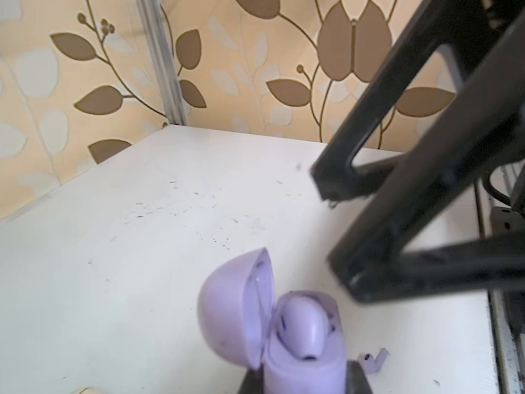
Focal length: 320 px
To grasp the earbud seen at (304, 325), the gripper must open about 1.3 cm.
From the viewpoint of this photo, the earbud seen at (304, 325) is 7.6 cm away.
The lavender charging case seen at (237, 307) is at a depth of 7.4 cm.
